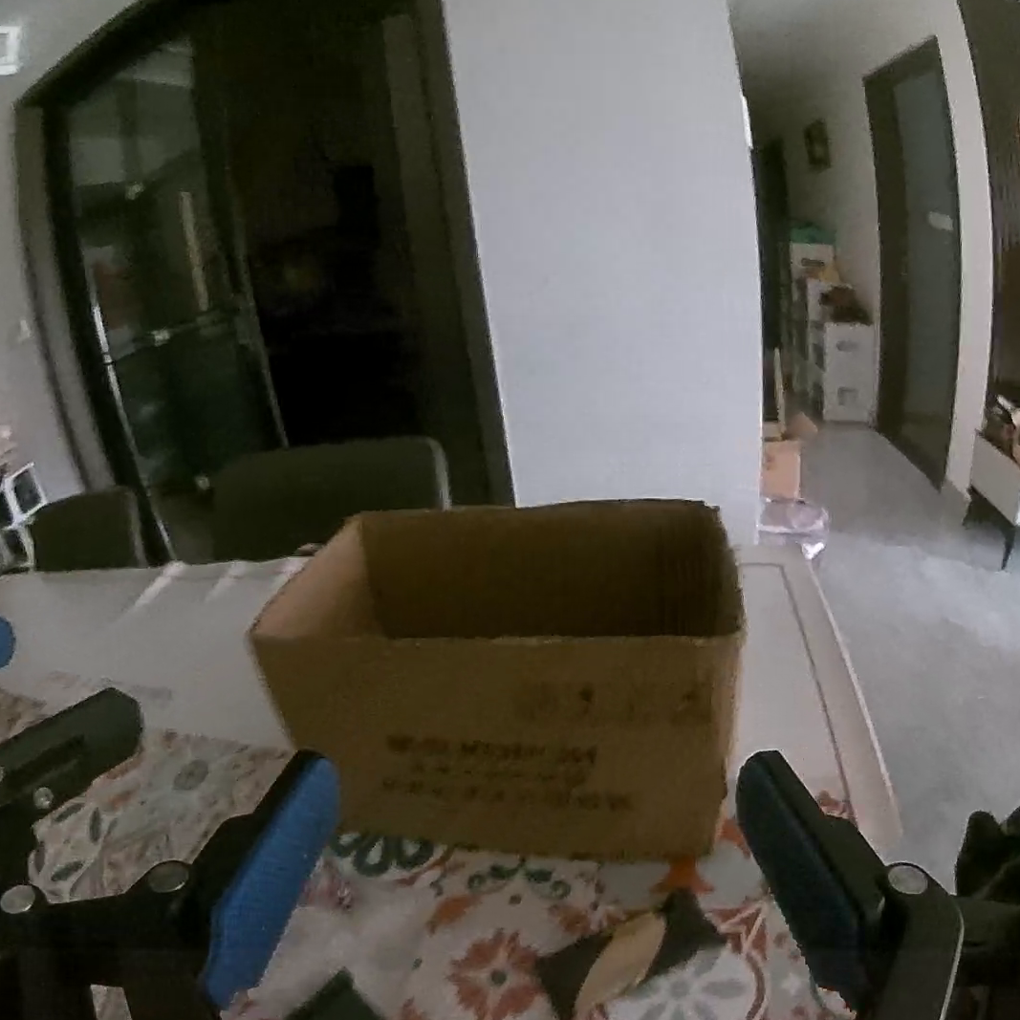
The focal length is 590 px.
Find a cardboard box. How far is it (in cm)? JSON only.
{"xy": [505, 681], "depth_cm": 24.1}
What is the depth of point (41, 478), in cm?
160.5
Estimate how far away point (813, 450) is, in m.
2.700
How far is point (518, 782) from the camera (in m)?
0.275
